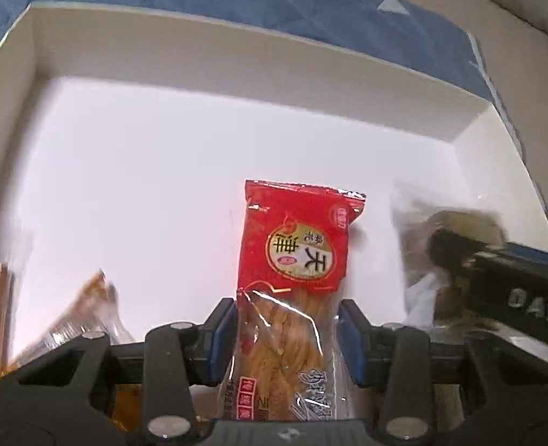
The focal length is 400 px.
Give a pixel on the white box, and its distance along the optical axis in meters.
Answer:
(234,36), 0.210 meters

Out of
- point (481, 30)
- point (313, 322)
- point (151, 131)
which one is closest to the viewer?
point (313, 322)

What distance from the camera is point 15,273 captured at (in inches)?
5.94

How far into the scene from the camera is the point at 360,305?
0.667 ft

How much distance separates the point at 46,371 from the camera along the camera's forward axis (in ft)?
0.256

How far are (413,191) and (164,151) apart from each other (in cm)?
16.1

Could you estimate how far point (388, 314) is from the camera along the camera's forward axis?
0.677ft

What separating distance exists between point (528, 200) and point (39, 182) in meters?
0.297

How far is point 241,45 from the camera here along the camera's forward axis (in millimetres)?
215

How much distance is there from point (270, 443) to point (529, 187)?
25.8 cm

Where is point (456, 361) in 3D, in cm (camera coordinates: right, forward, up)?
(4.5, 8.8, -3.4)

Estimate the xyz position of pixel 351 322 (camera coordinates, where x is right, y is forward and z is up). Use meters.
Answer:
(0.023, 0.118, -0.030)

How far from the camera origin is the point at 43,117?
0.192 metres

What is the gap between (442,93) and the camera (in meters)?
0.262

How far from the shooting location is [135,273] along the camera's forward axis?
172mm

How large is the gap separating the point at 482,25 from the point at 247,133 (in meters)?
0.567

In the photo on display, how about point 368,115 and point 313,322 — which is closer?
point 313,322

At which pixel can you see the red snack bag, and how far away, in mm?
(294, 253), 160 mm

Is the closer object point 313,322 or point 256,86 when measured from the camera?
point 313,322
